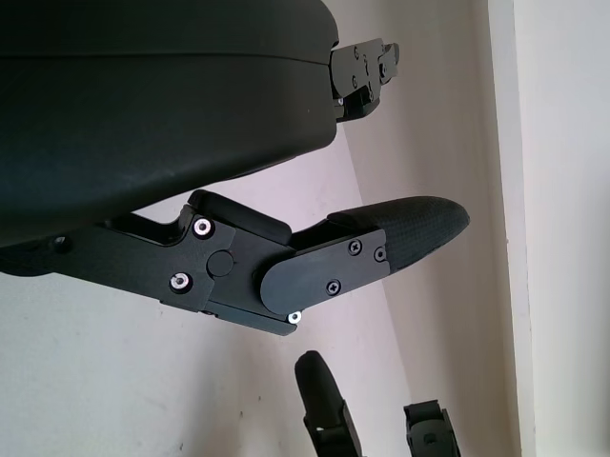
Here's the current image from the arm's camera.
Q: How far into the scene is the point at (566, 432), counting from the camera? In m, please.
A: 0.550 meters
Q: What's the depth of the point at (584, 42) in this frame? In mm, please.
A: 367 millimeters
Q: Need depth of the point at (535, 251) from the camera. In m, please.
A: 0.453 meters
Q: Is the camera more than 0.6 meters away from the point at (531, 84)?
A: No
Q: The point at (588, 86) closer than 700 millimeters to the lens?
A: Yes
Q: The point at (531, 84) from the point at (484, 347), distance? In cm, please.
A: 37.2 centimeters
